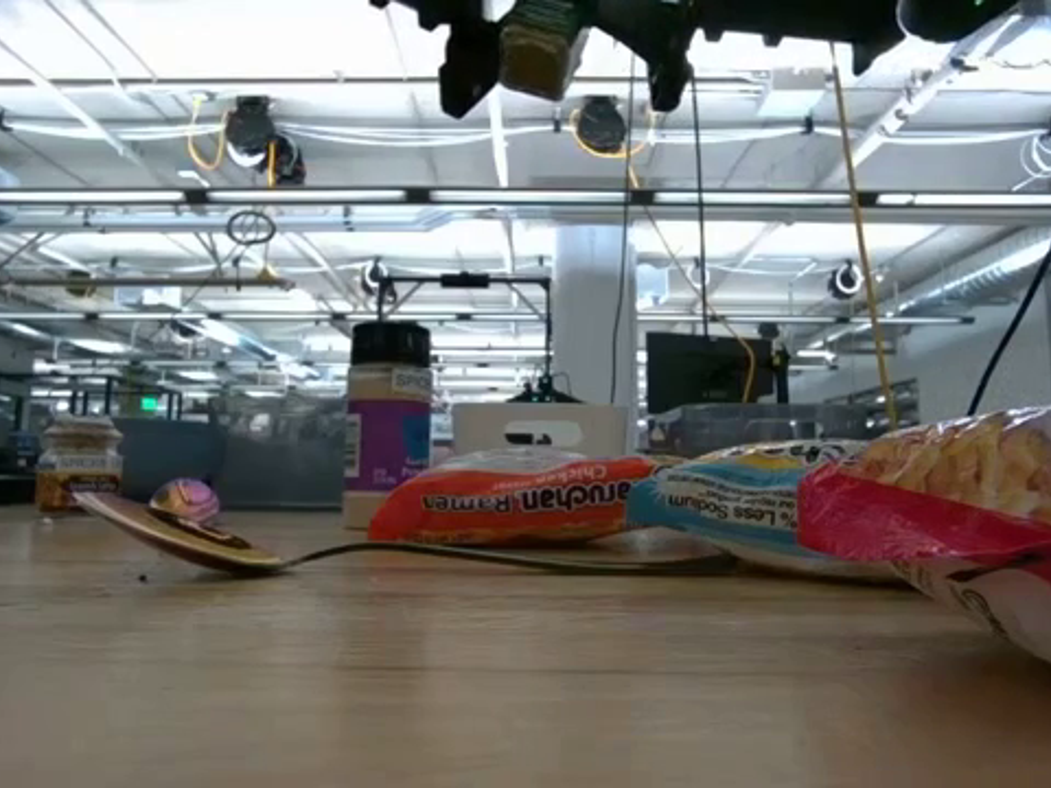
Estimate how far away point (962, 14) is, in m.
0.453
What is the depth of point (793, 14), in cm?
46.4
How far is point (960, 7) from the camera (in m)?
0.447
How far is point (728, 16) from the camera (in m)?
0.467
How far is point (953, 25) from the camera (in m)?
0.465
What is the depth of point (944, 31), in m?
0.472
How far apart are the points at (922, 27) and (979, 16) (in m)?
0.033
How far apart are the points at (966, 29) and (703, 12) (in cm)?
17.2
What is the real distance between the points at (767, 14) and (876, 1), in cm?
6.9
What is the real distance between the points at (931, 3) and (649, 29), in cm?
17.6
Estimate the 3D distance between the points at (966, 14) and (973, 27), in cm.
2.7
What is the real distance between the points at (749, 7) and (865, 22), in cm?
8.0
